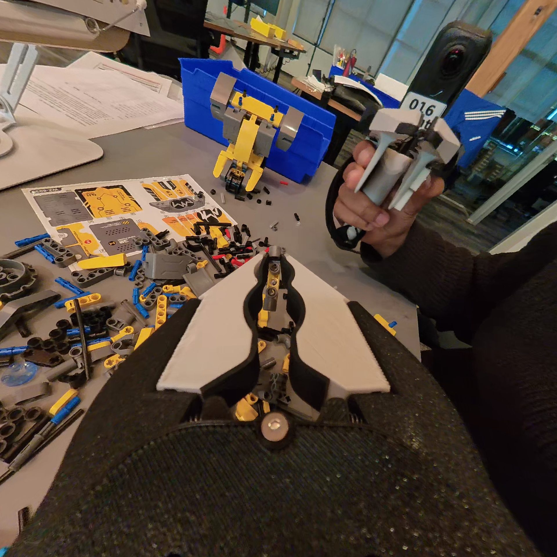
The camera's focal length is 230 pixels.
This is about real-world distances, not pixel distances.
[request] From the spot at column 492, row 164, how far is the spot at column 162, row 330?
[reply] ~5.884 m
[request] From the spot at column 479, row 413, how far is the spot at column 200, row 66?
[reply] ~0.675 m
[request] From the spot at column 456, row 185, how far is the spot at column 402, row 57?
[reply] ~2.832 m
